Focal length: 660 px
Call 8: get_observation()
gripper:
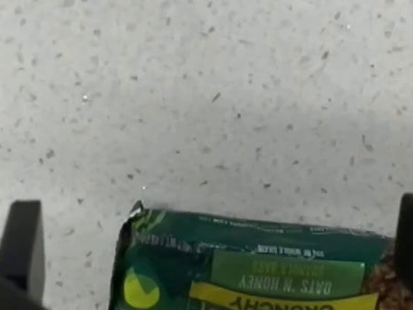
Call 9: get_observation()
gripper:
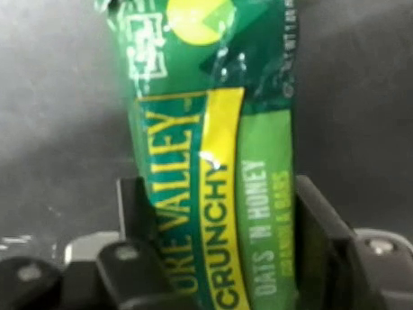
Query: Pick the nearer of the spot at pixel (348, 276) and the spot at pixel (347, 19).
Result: the spot at pixel (348, 276)
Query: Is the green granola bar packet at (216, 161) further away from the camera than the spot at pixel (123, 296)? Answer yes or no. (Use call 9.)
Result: yes
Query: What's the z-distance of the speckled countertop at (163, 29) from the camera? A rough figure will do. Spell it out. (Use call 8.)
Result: nine inches
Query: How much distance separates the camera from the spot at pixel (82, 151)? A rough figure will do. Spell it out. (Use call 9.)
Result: eight inches
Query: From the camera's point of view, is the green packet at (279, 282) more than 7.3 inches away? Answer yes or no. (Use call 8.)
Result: yes
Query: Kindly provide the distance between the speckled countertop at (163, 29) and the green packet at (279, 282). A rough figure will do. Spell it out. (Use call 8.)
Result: four inches
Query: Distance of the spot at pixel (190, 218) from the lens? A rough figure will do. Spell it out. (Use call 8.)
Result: ten inches
